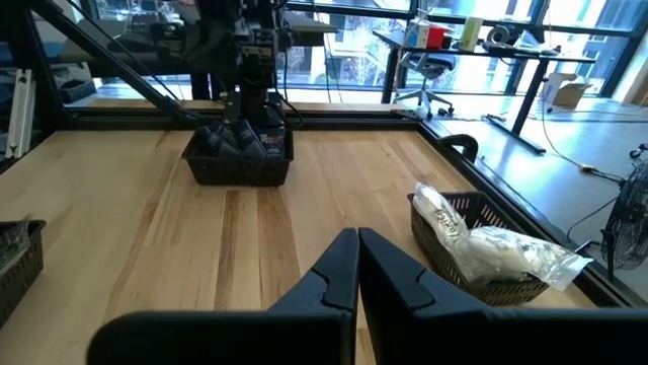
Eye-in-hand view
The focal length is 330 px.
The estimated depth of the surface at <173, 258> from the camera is 36.1 cm.
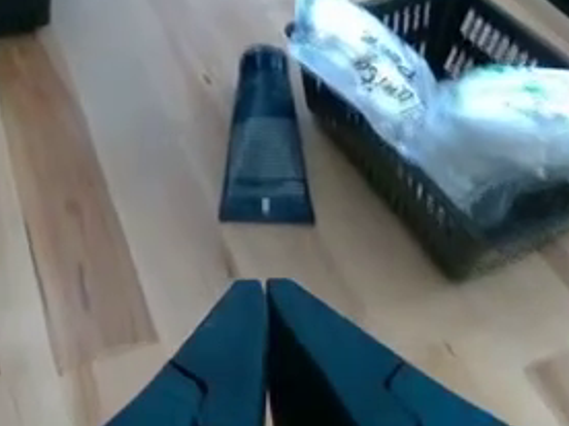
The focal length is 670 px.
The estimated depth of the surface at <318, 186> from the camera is 33.7 cm.
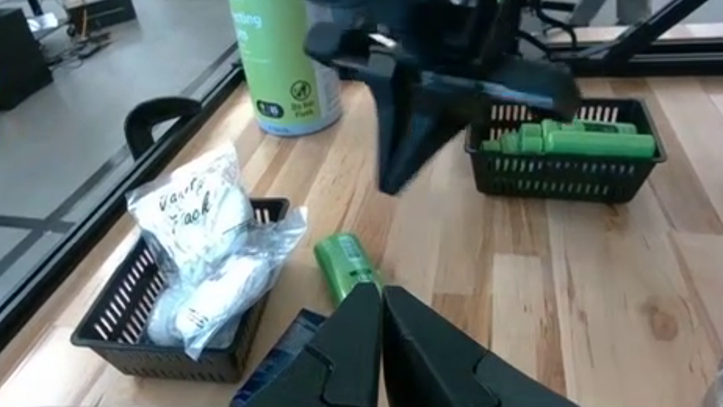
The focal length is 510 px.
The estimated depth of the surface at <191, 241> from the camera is 36.7 cm.
